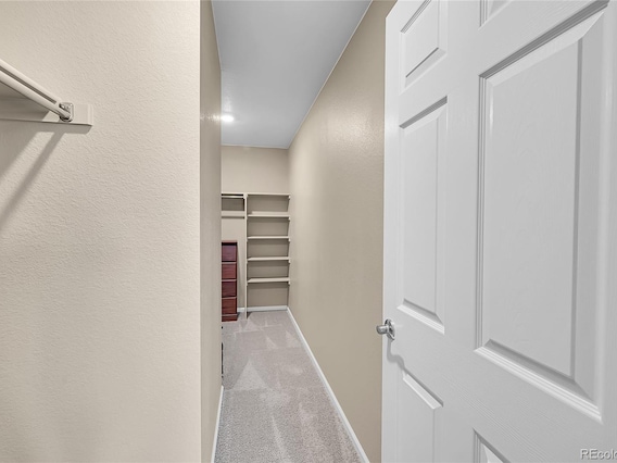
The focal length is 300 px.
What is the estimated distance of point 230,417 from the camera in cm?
203

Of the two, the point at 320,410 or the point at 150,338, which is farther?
the point at 320,410

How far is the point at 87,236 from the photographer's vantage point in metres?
1.03

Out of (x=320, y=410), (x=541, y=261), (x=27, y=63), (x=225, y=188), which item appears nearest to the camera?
(x=541, y=261)

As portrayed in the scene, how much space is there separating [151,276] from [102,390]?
43 cm

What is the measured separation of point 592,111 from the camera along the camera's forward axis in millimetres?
454

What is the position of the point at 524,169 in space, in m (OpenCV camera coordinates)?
(0.39, -0.11, 0.56)

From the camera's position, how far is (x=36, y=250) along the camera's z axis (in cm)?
100

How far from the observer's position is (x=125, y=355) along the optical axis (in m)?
1.06

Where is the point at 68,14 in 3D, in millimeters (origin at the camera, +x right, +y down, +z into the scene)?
(-816, -738, 1006)

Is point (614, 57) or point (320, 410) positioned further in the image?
point (320, 410)

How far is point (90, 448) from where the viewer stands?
1.04 meters

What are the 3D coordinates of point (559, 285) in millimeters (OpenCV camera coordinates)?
(410, 88, 499)

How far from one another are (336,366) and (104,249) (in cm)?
175

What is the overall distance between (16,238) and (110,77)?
630 mm

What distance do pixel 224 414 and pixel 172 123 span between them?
1929 millimetres

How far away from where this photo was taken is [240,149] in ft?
15.0

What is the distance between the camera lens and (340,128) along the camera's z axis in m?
2.15

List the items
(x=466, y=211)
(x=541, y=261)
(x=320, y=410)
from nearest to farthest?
(x=541, y=261), (x=466, y=211), (x=320, y=410)

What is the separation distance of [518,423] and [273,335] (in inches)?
128

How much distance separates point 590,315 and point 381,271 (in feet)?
3.49

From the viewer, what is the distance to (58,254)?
3.34 feet

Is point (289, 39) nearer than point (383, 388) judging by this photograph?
No
